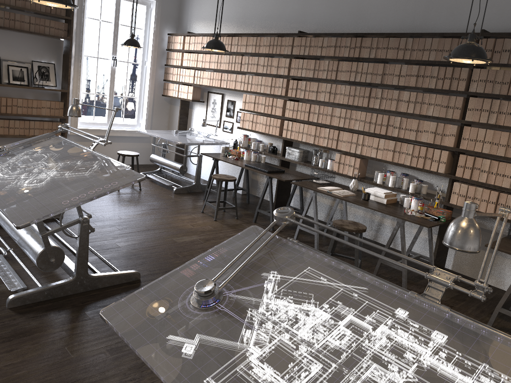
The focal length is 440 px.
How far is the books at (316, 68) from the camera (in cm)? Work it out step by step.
Edges: (317, 60), (315, 77)
True size ~ 22.8 cm
Size in pixels = sqrt((317 - 315)**2 + (77 - 60)**2) = 17 px
Distance = focal length * true size / size in pixels = 440 * 22.8 / 17 = 590.1 cm
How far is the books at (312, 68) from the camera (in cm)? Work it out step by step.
Edges: (313, 59), (311, 77)
True size ~ 22.6 cm
Size in pixels = sqrt((313 - 311)**2 + (77 - 59)**2) = 18 px
Distance = focal length * true size / size in pixels = 440 * 22.6 / 18 = 552.4 cm
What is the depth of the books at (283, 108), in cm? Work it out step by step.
Edges: (283, 100), (281, 115)
True size ~ 21.9 cm
Size in pixels = sqrt((283 - 281)**2 + (115 - 100)**2) = 15 px
Distance = focal length * true size / size in pixels = 440 * 21.9 / 15 = 642.4 cm
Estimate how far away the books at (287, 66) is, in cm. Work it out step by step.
Edges: (288, 58), (286, 75)
True size ~ 22.9 cm
Size in pixels = sqrt((288 - 286)**2 + (75 - 58)**2) = 17 px
Distance = focal length * true size / size in pixels = 440 * 22.9 / 17 = 592.7 cm
